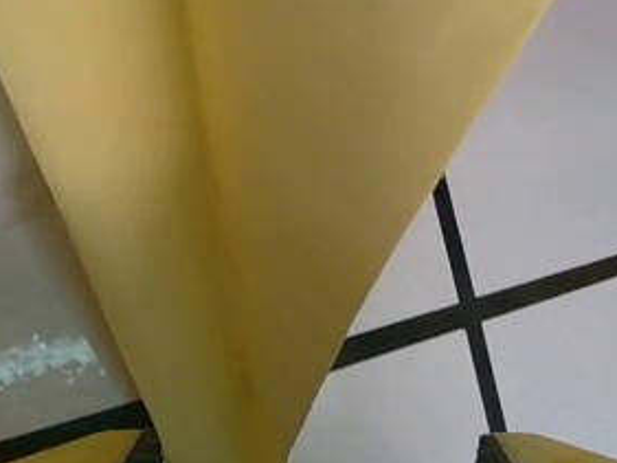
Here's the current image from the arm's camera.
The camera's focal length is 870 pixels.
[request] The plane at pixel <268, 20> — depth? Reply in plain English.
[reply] The z-distance from the camera to the plane at pixel <268, 20> is 95 millimetres.
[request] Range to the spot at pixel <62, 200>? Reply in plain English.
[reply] The range from the camera to the spot at pixel <62, 200> is 95 millimetres.
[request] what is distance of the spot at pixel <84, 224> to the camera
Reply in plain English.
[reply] The camera sees the spot at pixel <84, 224> at a depth of 96 millimetres.
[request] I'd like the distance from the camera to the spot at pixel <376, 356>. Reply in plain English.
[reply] The photo places the spot at pixel <376, 356> at a depth of 129 millimetres.
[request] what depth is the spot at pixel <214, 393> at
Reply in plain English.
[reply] The z-distance from the camera to the spot at pixel <214, 393> is 104 millimetres.
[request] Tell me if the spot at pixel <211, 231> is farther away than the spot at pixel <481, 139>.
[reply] No
